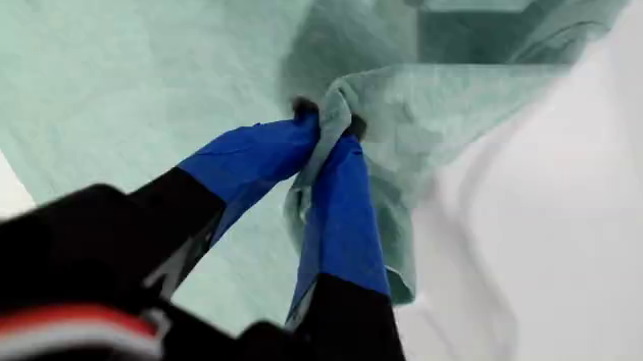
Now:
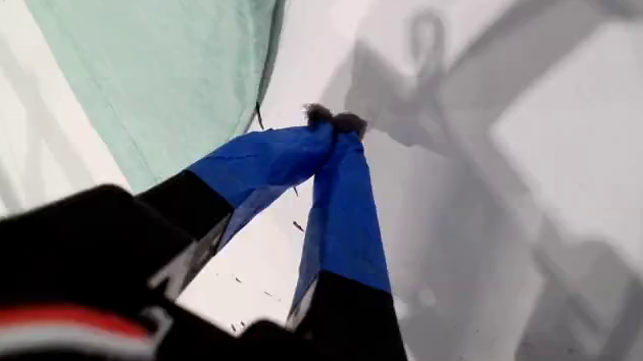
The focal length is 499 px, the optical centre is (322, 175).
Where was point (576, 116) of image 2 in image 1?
out of view
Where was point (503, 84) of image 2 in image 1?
out of view
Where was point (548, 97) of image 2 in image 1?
out of view
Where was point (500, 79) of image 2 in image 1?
out of view
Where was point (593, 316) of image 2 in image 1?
out of view
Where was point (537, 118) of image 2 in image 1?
out of view
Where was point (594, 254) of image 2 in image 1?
out of view
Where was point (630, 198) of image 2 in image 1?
out of view
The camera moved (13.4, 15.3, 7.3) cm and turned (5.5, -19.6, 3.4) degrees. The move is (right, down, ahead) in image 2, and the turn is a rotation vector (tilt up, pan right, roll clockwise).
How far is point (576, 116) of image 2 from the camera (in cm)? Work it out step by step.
In image 1: out of view, so can't triangulate
Depth by eye ≈ 14.0 cm
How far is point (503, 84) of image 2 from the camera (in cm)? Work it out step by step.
In image 1: out of view, so can't triangulate
Depth by eye ≈ 15.1 cm
